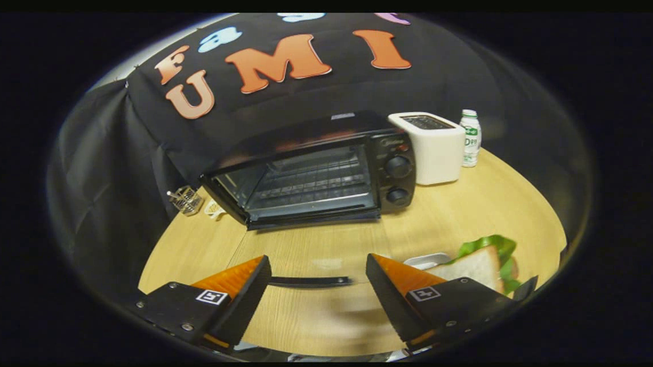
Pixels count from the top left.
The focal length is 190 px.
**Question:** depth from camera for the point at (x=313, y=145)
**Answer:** 28 cm

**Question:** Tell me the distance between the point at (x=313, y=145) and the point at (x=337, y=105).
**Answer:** 51 cm

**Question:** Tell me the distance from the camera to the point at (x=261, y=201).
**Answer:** 44 cm

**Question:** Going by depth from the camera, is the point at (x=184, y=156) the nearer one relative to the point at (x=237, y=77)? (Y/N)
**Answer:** N

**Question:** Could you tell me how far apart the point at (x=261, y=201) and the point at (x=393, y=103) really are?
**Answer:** 65 cm

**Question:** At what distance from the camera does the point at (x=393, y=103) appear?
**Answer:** 66 cm

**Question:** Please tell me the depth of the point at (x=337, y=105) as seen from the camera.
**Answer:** 70 cm

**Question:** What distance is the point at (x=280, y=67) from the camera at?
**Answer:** 59 cm

